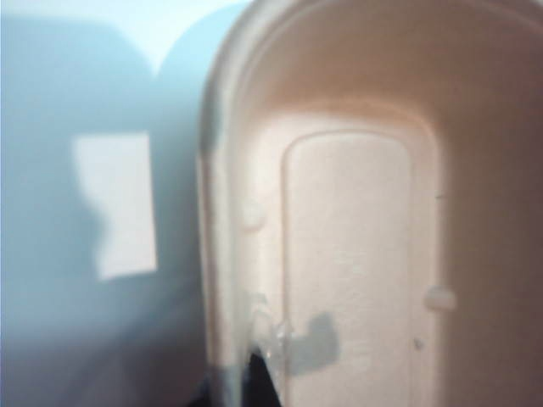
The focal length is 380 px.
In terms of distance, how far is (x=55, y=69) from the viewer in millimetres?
104

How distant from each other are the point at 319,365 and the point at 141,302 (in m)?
0.063

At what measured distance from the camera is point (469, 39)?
0.102 metres

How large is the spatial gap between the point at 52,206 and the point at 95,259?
0.74 inches

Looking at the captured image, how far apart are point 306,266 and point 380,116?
0.056m

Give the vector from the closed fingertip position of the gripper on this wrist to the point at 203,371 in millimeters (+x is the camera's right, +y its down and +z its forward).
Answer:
(-15, 16, 29)

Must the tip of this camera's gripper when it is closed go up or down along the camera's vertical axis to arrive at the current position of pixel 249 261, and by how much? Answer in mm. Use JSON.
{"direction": "up", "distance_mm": 20}

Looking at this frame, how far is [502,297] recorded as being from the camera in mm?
126

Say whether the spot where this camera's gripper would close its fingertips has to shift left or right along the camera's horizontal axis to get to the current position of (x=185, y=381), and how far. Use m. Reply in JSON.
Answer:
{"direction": "left", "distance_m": 0.020}

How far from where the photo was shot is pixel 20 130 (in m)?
0.102

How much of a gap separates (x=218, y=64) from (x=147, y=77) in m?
0.021

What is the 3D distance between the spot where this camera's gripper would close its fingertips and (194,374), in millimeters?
37

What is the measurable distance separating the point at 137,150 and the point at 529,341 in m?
0.135

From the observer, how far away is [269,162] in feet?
0.397

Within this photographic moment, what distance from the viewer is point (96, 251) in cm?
11.1

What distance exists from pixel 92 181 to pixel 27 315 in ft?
0.132

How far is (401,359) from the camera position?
5.61 inches

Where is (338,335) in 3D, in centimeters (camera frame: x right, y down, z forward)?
(2.1, 4.6, 13.4)

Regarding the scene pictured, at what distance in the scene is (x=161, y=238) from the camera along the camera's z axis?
0.384 ft

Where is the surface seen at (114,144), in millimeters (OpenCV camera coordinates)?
(-47, -17, 111)

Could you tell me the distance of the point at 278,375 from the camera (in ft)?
0.422

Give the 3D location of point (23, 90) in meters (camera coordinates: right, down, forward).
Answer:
(-0.067, -0.030, 0.102)

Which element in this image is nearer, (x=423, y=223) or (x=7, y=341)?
(x=7, y=341)

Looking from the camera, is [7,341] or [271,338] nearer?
[7,341]

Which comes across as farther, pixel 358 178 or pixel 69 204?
pixel 358 178
